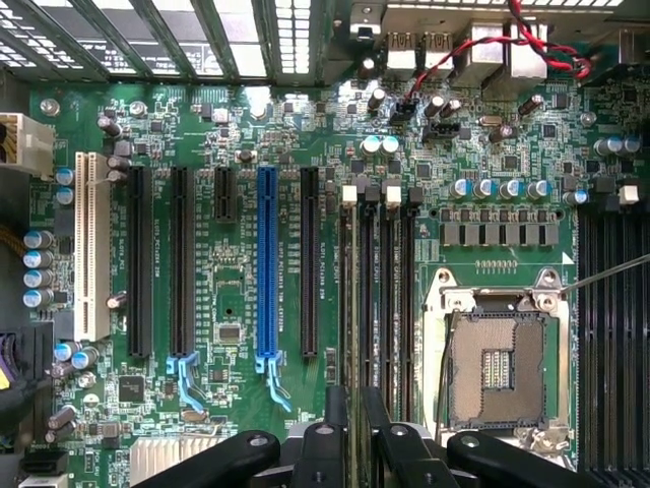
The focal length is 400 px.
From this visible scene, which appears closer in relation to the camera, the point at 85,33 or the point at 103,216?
the point at 85,33

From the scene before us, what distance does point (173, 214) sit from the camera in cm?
19.2

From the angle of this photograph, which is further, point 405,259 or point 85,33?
point 405,259

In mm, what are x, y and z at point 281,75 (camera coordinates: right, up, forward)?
(-20, 82, 190)

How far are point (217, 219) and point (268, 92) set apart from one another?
0.07m

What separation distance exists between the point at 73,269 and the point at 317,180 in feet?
0.41

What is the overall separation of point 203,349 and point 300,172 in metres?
0.10

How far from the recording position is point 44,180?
0.19 metres

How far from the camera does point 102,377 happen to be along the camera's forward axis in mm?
193

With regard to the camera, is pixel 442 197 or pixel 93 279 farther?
pixel 442 197

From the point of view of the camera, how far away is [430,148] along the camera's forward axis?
0.20 m

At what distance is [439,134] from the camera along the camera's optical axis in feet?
0.64

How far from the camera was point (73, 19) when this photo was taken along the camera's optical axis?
14.6 cm

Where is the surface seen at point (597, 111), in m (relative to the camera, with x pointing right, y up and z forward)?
(0.144, 0.072, 0.208)

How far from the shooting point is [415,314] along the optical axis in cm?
20.1

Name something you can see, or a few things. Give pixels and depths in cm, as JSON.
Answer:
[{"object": "empty CPU socket", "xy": [498, 367], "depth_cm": 20.3}]

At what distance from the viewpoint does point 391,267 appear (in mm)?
200

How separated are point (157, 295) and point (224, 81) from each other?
11.0 cm
